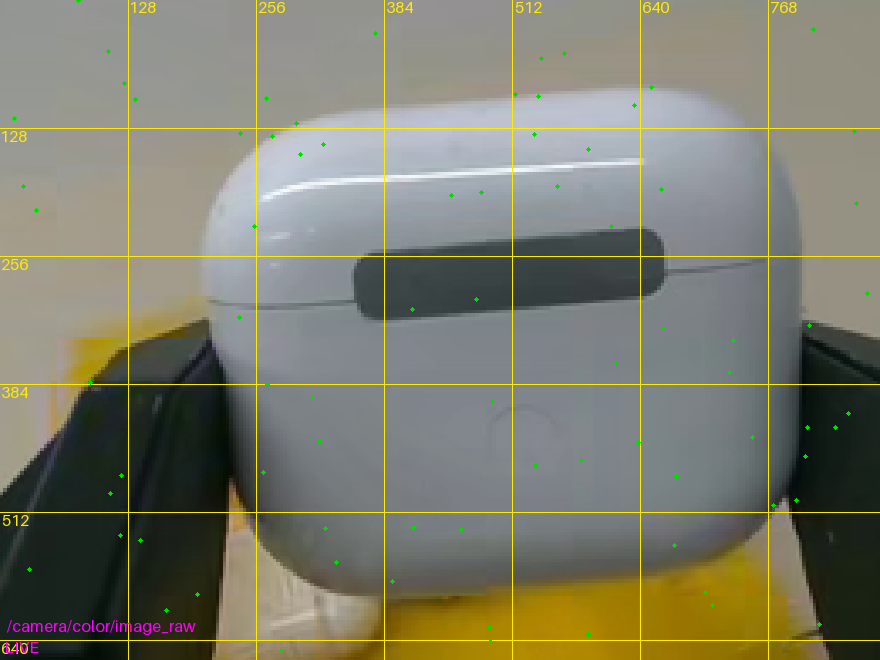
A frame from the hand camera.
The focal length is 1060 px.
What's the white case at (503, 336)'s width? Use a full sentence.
The white case at (503, 336) is approximately 4.8 centimetres in width.
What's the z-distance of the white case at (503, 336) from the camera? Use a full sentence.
From the lens, the white case at (503, 336) is about 8.5 centimetres away.
